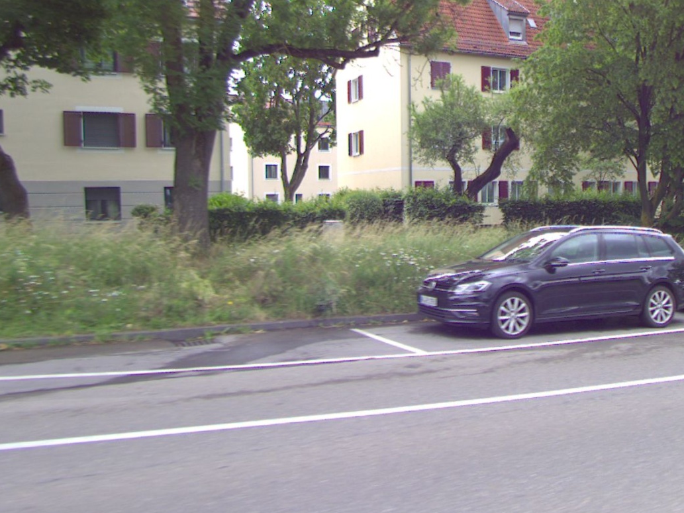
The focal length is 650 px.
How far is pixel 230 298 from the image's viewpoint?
9815 mm

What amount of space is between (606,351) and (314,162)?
61.1 metres

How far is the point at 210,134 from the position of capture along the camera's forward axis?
51.6 feet

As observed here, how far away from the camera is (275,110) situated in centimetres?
4482

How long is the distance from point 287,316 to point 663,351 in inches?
198

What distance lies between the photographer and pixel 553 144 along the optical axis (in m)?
18.9

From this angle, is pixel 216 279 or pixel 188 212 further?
pixel 188 212

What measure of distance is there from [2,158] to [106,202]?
8147mm

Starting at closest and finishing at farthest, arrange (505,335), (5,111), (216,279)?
(505,335), (216,279), (5,111)

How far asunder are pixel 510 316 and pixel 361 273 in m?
2.88

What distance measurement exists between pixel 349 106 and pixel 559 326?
30229mm

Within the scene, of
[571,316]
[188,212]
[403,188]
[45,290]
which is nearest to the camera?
[45,290]

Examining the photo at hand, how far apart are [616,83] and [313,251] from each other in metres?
10.8

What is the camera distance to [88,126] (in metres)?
26.7

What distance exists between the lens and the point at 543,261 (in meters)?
8.73

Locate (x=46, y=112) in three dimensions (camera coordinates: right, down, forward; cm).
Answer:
(-1111, -528, 2617)

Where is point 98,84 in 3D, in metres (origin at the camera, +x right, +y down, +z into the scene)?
(-9.35, -6.46, 26.50)

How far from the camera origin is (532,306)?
8.61 metres

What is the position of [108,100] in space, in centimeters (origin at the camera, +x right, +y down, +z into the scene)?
(-899, -591, 2661)

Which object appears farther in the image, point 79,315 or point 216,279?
point 216,279

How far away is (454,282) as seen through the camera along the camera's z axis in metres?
8.69

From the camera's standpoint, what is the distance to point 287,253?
10399mm

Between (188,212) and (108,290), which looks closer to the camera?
(108,290)
